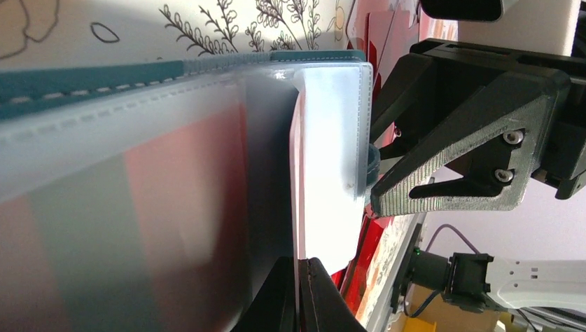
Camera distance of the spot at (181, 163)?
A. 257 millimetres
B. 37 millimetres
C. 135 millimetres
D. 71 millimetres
D
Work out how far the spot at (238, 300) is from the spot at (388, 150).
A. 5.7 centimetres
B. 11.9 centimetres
B
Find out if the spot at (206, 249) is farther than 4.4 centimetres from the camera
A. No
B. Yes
B
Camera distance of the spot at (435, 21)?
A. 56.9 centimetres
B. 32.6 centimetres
B
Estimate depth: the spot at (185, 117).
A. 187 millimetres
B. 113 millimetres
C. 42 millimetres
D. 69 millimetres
D
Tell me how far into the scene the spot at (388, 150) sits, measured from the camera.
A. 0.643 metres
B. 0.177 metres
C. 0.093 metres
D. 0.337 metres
B
